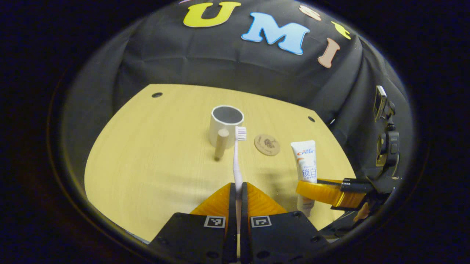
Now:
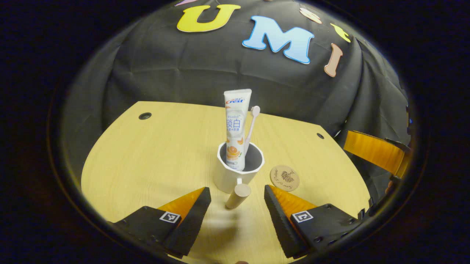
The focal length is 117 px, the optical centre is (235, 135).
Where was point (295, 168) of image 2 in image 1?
[278, 138]
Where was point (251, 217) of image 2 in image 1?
[230, 169]
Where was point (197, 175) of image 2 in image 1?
[194, 135]
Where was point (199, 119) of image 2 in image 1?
[201, 98]
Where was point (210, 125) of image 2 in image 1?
[210, 102]
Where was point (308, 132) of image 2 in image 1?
[299, 114]
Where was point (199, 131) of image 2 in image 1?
[200, 106]
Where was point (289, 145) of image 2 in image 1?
[276, 122]
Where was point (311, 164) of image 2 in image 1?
[295, 140]
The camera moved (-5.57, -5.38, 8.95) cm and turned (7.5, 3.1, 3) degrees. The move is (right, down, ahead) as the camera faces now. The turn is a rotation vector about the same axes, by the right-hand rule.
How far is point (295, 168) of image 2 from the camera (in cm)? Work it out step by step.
Match in image 1: (278, 138)
Lens distortion: too large to triangulate
Depth ≈ 32.7 cm
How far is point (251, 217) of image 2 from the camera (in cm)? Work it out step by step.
Match in image 1: (230, 169)
Lens distortion: too large to triangulate
Depth ≈ 18.6 cm
